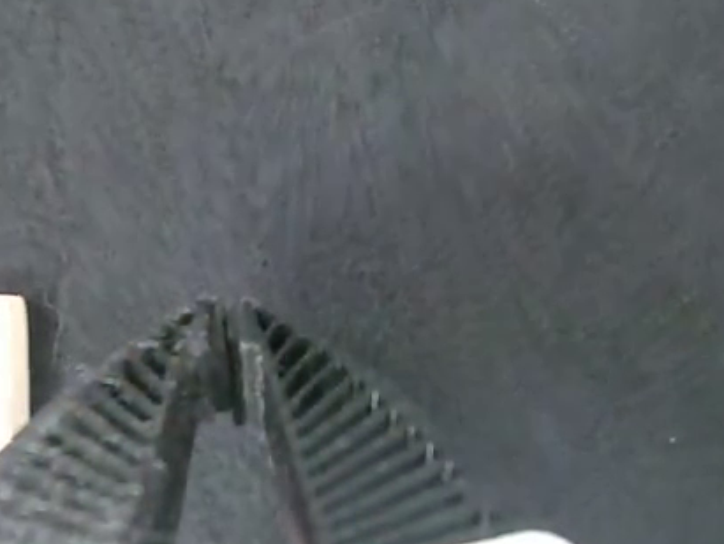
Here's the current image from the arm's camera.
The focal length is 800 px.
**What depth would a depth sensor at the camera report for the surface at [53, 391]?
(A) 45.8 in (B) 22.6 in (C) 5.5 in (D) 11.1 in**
C

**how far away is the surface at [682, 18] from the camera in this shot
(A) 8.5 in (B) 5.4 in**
B

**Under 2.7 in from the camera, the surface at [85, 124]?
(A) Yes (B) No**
B

